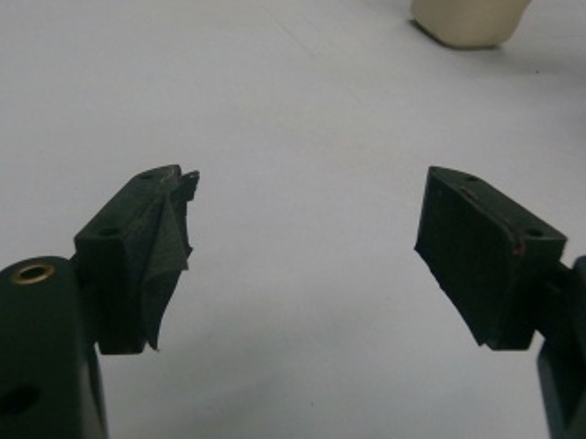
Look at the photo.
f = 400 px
[INFO] distance between the cup at pixel (467, 22) and point (475, 46): 31 millimeters
[INFO] camera depth of point (420, 165): 235 millimeters
[INFO] line length point (550, 267) to point (420, 165): 164 millimeters
[INFO] the cup at pixel (467, 22) range from camera: 344 millimeters
[INFO] foreground pick, point (475, 46) vs point (575, 121): point (575, 121)
[INFO] straight-line distance point (482, 192) to point (372, 242): 94 millimeters
